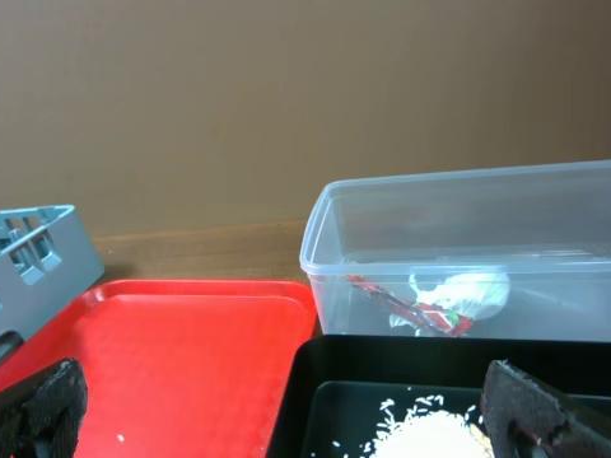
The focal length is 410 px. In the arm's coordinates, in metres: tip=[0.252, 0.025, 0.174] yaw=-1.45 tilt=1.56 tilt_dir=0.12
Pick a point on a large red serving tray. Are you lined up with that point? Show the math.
Large red serving tray: pixel (183, 344)
Where the gripper would land if lowered straight down: below the picture
Error right in the picture ~ -0.132 m
Error up in the picture ~ 0.251 m
Picture right, in the arm's axes = (cos(yaw), sin(yaw)) = (cos(-1.45), sin(-1.45)) = (0.121, -0.993)
Picture up, in the arm's axes = (-sin(yaw), cos(yaw)) = (0.993, 0.121)
Move = error right * picture right + error up * picture up = -0.132 * (0.121, -0.993) + 0.251 * (0.993, 0.121) = (0.233, 0.161) m
Target = tip + move = (0.252, 0.025) + (0.233, 0.161) = (0.485, 0.186) m
Distance to move = sqrt(0.233**2 + 0.161**2) = 0.283 m
Lined up (within 0.02 m)? 0.283 >= 0.02, so no
